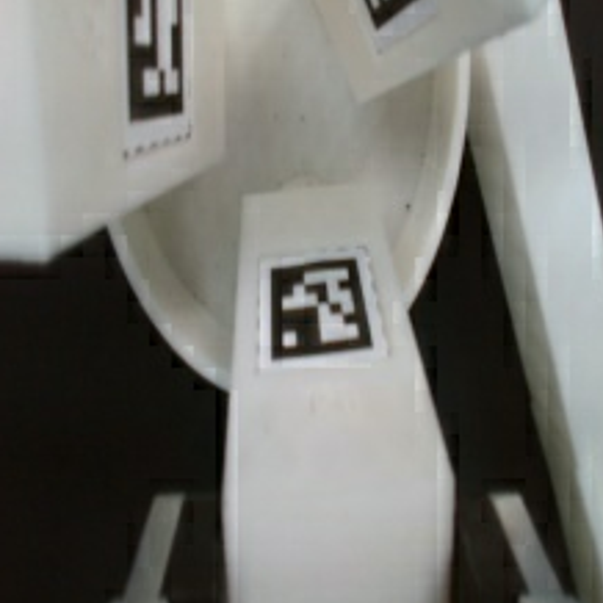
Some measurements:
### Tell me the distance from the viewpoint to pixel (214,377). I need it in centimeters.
Looks like 12.7 cm.

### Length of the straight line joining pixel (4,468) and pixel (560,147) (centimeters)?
Roughly 19.6 cm.

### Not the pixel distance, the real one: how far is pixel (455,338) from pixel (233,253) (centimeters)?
Roughly 8.1 cm in a straight line.

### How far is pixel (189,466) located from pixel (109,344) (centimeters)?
That's roughly 3.8 cm.

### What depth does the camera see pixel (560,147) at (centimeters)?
11.6 cm or so.

